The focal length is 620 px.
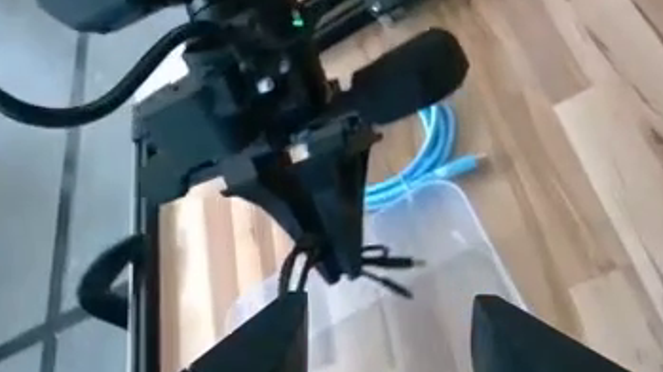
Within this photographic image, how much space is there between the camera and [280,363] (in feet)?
0.249

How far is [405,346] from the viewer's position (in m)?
0.448

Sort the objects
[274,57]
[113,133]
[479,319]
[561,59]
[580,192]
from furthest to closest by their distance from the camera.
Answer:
[113,133] > [561,59] > [580,192] > [274,57] > [479,319]

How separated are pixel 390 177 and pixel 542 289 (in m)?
0.170

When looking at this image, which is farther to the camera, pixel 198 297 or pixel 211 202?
pixel 211 202

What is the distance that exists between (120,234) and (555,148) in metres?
1.987

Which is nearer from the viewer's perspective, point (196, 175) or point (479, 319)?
point (479, 319)

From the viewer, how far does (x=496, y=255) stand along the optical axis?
44.4cm

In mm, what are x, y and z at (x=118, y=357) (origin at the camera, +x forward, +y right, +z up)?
(1897, -665, -538)

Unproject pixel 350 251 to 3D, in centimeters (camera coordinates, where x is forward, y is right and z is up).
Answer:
(32.8, 1.0, -3.5)

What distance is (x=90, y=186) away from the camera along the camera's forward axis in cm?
246.5

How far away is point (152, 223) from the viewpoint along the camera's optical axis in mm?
669

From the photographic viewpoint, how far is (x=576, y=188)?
1.433 ft

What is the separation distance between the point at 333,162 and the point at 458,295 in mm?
191

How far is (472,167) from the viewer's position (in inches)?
19.01

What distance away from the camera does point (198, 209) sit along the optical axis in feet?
2.140

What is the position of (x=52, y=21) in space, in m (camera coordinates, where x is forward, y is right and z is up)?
(3.455, -1.536, 0.898)

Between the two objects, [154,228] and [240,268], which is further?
[154,228]

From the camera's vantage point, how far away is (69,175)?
2597mm

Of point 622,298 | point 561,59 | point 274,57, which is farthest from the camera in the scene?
point 561,59

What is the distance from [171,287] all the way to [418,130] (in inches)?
11.41

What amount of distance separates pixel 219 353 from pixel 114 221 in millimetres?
2328

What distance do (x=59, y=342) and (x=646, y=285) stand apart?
2.108m
